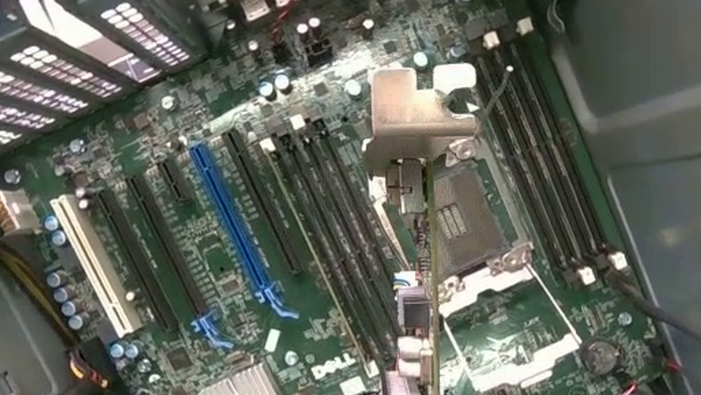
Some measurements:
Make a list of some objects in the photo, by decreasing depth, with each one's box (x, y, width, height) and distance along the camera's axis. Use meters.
1. black RAM module: [95, 189, 83, 142], 0.304 m
2. black RAM module: [127, 174, 80, 142], 0.302 m
3. black RAM module: [223, 132, 79, 142], 0.301 m

